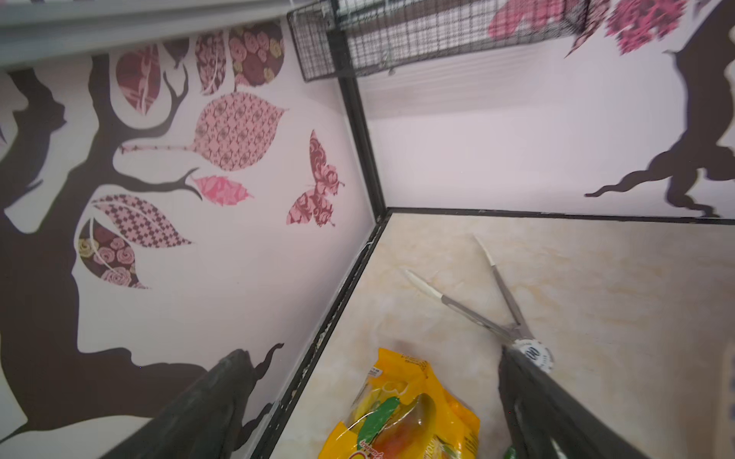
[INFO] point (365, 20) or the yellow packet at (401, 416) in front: The yellow packet at (401, 416)
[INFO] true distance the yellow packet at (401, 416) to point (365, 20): 56.6cm
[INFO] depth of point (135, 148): 24.3cm
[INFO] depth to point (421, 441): 26.0cm
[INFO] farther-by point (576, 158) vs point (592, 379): 19.3cm
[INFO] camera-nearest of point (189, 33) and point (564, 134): Point (189, 33)
